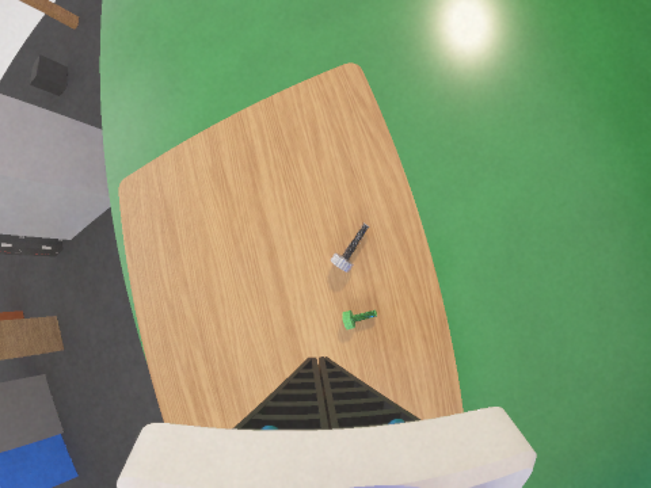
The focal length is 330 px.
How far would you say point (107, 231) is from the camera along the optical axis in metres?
1.435

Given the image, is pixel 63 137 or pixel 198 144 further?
pixel 63 137

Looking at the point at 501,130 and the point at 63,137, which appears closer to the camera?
the point at 501,130

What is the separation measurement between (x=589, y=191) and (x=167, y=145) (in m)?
0.350

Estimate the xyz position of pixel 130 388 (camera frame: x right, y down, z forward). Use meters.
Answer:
(-0.975, 0.752, 1.338)

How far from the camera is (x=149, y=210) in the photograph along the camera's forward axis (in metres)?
0.271

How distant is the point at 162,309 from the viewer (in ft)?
0.853

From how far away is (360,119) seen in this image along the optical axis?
8.64 inches

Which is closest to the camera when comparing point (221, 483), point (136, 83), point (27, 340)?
point (221, 483)

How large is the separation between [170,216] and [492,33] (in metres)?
0.311

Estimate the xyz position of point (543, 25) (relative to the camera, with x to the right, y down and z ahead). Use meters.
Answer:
(0.182, -0.172, 0.180)

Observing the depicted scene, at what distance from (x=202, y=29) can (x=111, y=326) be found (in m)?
1.627

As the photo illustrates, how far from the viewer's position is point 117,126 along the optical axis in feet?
0.982

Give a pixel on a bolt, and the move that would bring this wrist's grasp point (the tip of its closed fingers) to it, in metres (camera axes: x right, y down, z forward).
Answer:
(356, 317), offset (0.023, -0.004, 0.075)

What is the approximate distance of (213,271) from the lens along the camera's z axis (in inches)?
9.68

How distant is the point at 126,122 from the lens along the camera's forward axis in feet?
0.966

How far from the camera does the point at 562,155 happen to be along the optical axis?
179mm

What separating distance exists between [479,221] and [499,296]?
0.162 ft
